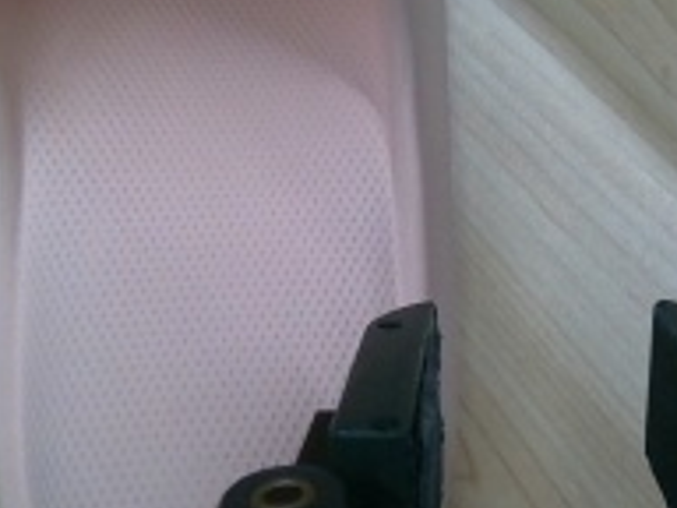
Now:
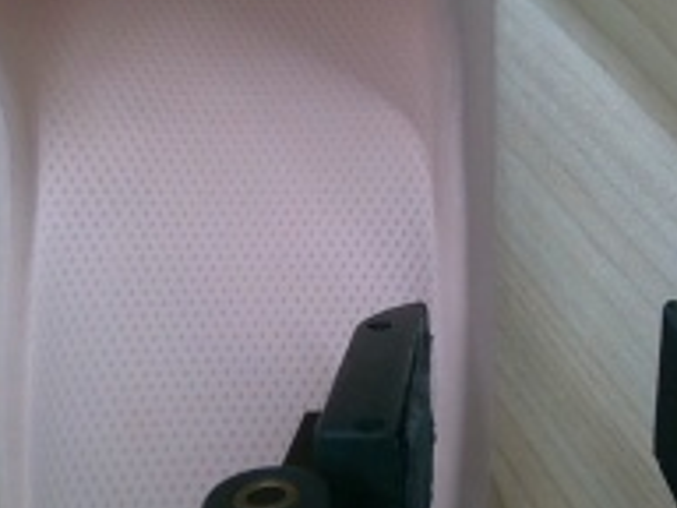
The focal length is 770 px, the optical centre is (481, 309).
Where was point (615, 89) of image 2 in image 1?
[561, 71]
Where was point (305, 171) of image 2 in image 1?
[272, 148]
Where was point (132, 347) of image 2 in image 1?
[115, 313]
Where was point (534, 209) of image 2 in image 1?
[489, 183]
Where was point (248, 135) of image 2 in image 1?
[218, 117]
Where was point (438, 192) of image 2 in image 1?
[396, 162]
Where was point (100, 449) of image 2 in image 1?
[88, 408]
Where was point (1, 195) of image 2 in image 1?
out of view
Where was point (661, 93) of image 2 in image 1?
[604, 73]
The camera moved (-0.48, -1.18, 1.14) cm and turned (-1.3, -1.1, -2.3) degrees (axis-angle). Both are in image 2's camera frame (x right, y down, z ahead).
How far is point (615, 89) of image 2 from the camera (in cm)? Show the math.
Same point in image 1: (561, 71)
Lens distortion: small
Corrected for the turn = (561, 71) rotated by (1.3, 1.1, 2.3) degrees = (587, 55)
Disparity in y = 55 − 89 = -34 px
Pixels from centre = 55 − 309 = -254 px
Depth = (focal length × move down − pixels from centre × move ahead) / disparity = (770 × (-1.18) − (-254) × 1.14) / (-34) = (-908.6 − (-289.56)) / (-34) = -619.04 / (-34) = 18.2 cm
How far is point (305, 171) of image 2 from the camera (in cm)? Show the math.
Same point in image 1: (272, 148)
Lens distortion: small
Corrected for the turn = (272, 148) rotated by (1.3, 1.1, 2.3) degrees = (294, 123)
Disparity in y = 123 − 171 = -48 px
Pixels from centre = 123 − 309 = -186 px
Depth = (focal length × move down − pixels from centre × move ahead) / disparity = (770 × (-1.18) − (-186) × 1.14) / (-48) = (-908.6 − (-212.04)) / (-48) = -696.56 / (-48) = 14.5 cm
